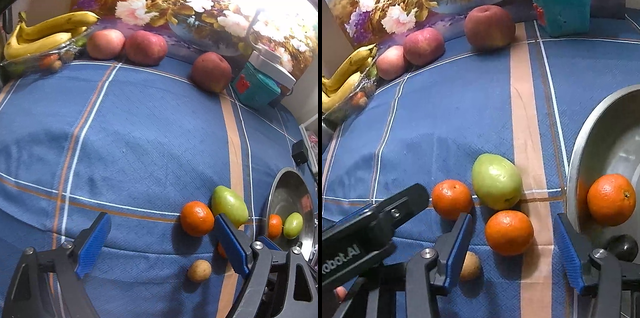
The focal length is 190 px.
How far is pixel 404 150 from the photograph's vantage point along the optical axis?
23.3 centimetres

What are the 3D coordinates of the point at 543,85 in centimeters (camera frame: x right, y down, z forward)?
(6.7, -8.4, 19.3)

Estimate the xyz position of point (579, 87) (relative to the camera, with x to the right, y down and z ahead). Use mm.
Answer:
(105, -81, 177)

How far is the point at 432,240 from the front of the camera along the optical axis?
6.78 inches

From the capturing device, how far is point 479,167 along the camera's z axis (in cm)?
15.1

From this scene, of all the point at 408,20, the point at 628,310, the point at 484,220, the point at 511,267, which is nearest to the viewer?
the point at 628,310

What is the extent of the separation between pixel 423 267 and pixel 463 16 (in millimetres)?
378

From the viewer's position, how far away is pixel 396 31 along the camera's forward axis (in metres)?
0.306

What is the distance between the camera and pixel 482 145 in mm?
189

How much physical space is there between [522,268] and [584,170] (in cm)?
9.3

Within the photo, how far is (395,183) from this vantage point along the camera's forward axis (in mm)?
219

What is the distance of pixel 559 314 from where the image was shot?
105mm

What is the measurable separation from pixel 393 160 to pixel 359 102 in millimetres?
204

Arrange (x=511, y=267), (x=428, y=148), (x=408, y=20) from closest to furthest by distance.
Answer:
(x=511, y=267), (x=428, y=148), (x=408, y=20)

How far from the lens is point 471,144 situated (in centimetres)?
19.4

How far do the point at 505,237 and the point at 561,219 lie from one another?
41 millimetres

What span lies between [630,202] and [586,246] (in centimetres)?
6.3

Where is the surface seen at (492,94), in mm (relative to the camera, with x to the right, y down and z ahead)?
(11, -75, 213)

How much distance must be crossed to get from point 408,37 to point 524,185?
323 millimetres

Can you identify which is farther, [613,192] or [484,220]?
[484,220]

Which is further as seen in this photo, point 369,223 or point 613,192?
point 613,192

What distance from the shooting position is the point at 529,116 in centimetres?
18.3

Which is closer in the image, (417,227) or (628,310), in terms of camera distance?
(628,310)
